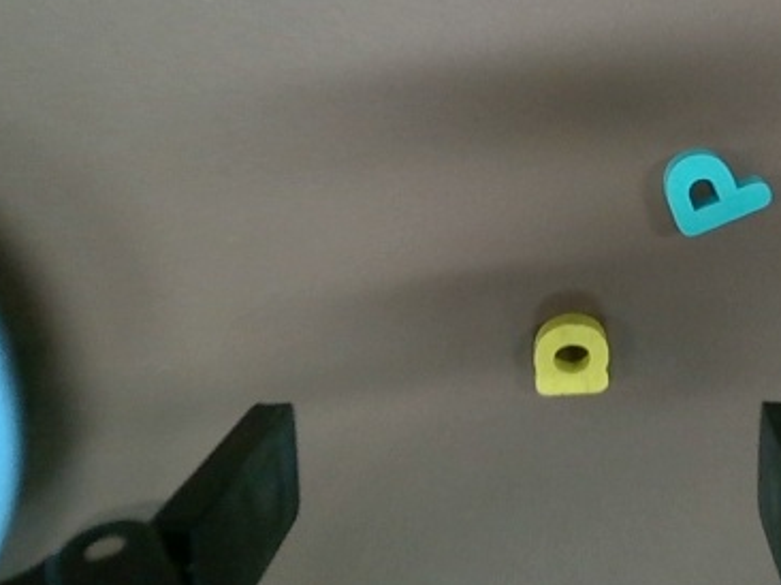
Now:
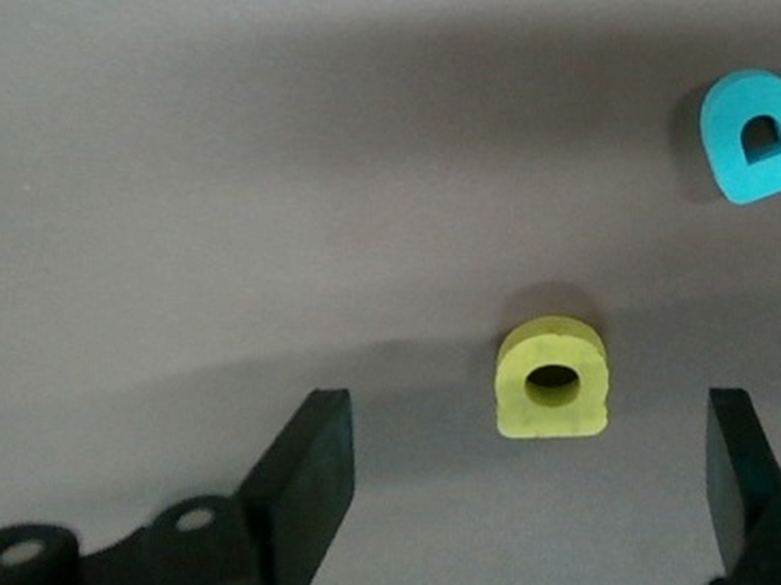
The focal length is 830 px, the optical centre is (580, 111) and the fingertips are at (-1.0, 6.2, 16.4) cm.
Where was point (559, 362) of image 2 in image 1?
[576, 343]
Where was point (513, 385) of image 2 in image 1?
[545, 359]
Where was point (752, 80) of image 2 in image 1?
[696, 156]
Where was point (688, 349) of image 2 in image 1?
[661, 332]
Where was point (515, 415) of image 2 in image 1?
[547, 379]
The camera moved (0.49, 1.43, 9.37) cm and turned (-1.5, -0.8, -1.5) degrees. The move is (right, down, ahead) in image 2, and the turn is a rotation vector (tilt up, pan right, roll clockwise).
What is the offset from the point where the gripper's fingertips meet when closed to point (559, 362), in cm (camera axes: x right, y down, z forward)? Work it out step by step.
Same point in image 1: (576, 343)
Lens distortion: small
Without the rotation = (576, 343) rotated by (1.5, 0.8, 1.5) degrees = (582, 320)
Parallax in y = 320 - 362 = -42 px
Pixels from centre = 320 - 111 = 209 px
Depth = (focal length * move down - pixels from centre * move ahead) / parallax = (830 * 1.43 - 209 * 9.37) / (-42) = (1186.9 - 1958.33) / (-42) = -771.43 / (-42) = 18.4 cm
Right of the camera = (x - centre x) * depth / focal length = (559 - 580) * 18.4 / 830 = -0.5 cm
Down from the camera = (y - centre y) * depth / focal length = (362 - 111) * 18.4 / 830 = 5.6 cm
From the fingertips = (right, down, depth) - fingertips = (-0.5, 5.6, 18.4) - (-1.0, 6.2, 16.4) = (0.5, -0.6, 2.0) cm
Would closing now pinch that exact spot? no
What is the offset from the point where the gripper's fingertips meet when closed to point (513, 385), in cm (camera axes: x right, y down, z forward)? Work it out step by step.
Same point in image 1: (545, 359)
Lens distortion: small
Without the rotation = (545, 359) rotated by (1.5, 0.8, 1.5) degrees = (551, 335)
Parallax in y = 335 - 385 = -50 px
Pixels from centre = 335 - 111 = 224 px
Depth = (focal length * move down - pixels from centre * move ahead) / parallax = (830 * 1.43 - 224 * 9.37) / (-50) = (1186.9 - 2098.88) / (-50) = -911.98 / (-50) = 18.2 cm
Right of the camera = (x - centre x) * depth / focal length = (513 - 580) * 18.2 / 830 = -1.5 cm
Down from the camera = (y - centre y) * depth / focal length = (385 - 111) * 18.2 / 830 = 6.0 cm
From the fingertips = (right, down, depth) - fingertips = (-1.5, 6.0, 18.2) - (-1.0, 6.2, 16.4) = (-0.5, -0.2, 1.8) cm
Would closing now pinch that exact spot? no
